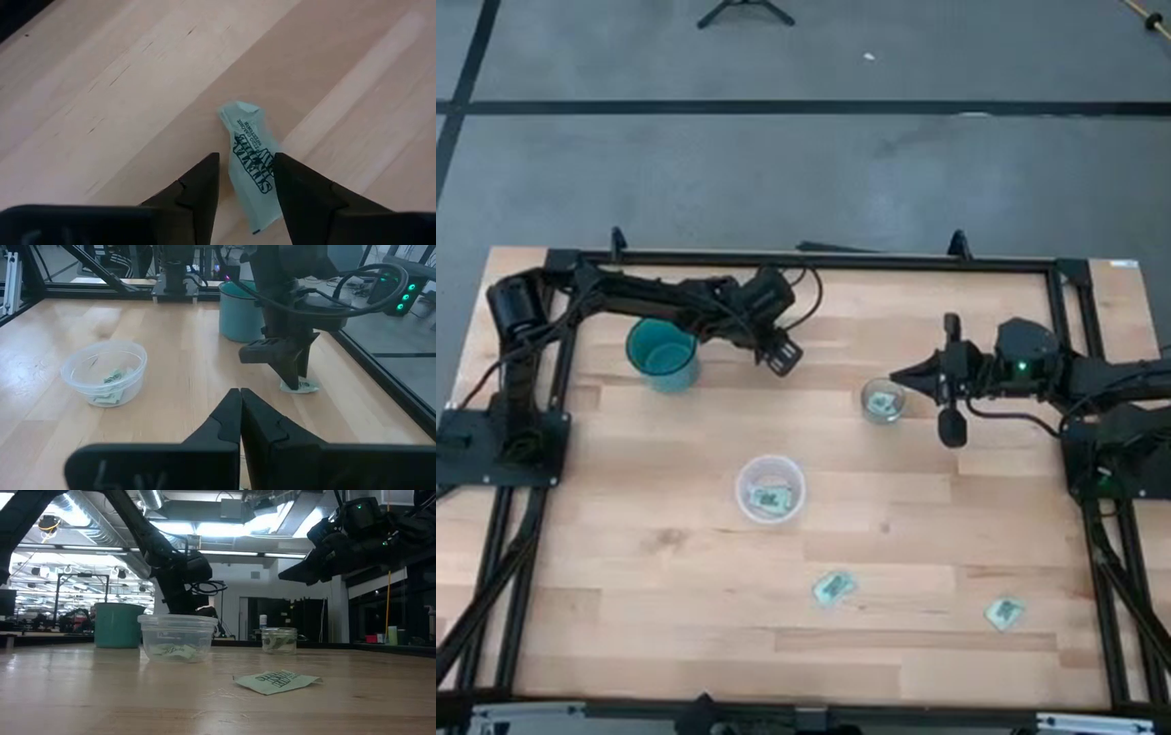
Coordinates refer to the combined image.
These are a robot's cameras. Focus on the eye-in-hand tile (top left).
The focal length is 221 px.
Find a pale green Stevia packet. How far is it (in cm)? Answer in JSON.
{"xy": [251, 153], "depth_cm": 9.8}
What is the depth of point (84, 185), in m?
0.100
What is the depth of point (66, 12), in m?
0.111
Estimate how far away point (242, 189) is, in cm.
9.8
